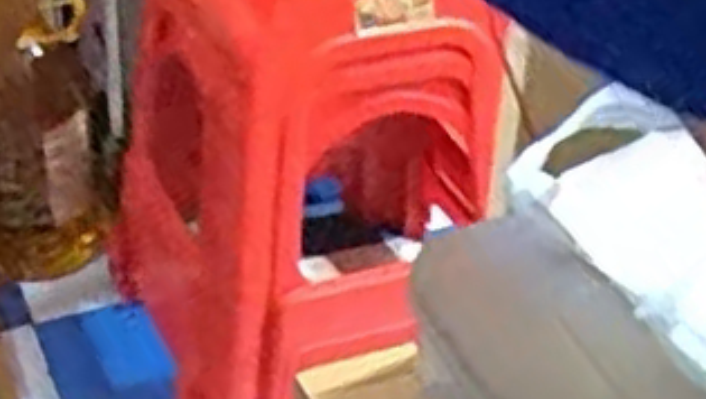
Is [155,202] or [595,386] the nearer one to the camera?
[595,386]

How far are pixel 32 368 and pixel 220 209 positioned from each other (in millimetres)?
321

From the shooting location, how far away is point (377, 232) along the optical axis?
5.324 feet

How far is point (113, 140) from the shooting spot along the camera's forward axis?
1557mm

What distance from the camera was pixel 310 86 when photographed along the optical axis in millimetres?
1150

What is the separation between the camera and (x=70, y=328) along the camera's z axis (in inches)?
59.12

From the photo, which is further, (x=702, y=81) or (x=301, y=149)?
(x=301, y=149)

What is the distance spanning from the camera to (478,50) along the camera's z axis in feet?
3.880

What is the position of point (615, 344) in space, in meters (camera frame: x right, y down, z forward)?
(0.100, 0.055, 0.518)

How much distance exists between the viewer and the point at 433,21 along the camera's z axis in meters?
1.162

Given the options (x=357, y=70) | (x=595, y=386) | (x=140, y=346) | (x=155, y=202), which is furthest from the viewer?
(x=140, y=346)

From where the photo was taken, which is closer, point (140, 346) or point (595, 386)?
point (595, 386)

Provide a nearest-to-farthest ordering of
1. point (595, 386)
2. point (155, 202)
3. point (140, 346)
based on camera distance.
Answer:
point (595, 386)
point (155, 202)
point (140, 346)

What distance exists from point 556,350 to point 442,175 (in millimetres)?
1053

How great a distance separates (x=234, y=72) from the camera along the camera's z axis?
112.9 centimetres

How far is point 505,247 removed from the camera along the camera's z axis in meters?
0.546

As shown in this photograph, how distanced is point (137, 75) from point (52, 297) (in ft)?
0.939

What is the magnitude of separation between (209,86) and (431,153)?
0.441 meters

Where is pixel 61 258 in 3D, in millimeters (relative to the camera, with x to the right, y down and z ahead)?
(-338, 69, 1544)

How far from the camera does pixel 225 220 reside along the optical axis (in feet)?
4.101

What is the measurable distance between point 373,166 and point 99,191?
1.076 feet

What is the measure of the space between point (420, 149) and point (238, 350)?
17.09 inches

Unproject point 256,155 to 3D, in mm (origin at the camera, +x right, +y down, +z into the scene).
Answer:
(-84, -38, 1160)
